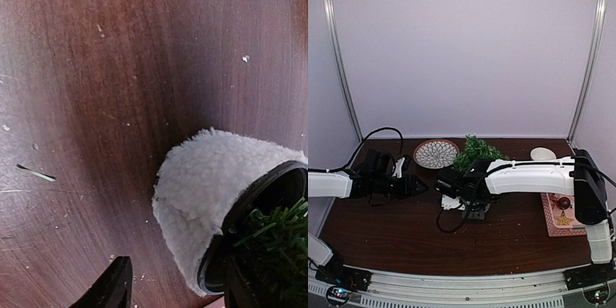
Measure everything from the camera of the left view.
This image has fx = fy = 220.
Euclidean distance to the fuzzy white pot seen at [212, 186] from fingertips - 4 cm.
